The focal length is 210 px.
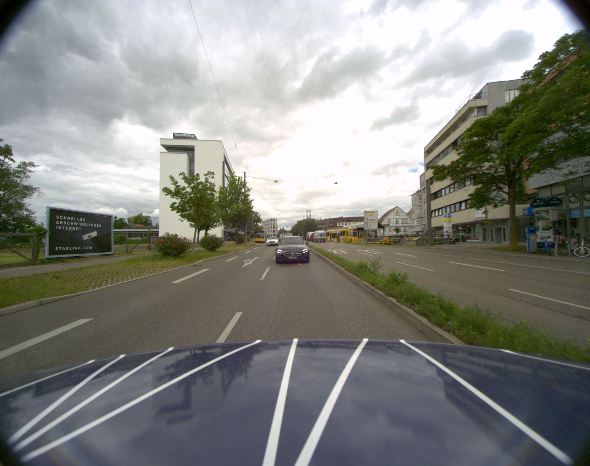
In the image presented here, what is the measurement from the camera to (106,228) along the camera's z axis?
14608mm

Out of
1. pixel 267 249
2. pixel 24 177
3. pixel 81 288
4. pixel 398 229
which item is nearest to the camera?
pixel 81 288

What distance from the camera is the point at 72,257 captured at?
1248 centimetres

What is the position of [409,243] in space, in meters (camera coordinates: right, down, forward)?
(14.85, 1.11, 27.25)

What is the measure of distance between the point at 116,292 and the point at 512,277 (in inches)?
555

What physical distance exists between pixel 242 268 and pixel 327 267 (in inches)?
171

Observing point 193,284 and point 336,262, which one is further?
point 336,262

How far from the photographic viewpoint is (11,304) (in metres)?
4.96

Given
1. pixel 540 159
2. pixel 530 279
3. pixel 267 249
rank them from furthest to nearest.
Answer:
pixel 267 249 → pixel 540 159 → pixel 530 279

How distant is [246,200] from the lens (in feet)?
92.4

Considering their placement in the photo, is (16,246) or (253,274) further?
(16,246)

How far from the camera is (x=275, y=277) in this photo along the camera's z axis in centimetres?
828

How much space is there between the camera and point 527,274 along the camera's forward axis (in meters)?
8.58

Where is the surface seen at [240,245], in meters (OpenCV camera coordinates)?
(-7.78, 1.42, 28.72)

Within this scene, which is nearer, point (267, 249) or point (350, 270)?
point (350, 270)

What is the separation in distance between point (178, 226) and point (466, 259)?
50867 mm

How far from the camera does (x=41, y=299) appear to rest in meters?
5.62

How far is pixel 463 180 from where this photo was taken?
21.0 metres

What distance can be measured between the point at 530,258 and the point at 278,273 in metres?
15.8

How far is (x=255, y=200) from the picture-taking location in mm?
29824

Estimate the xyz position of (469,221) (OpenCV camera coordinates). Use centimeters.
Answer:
(2939, -232, 3509)

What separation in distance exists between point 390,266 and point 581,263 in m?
10.0

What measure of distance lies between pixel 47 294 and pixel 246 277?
18.0ft
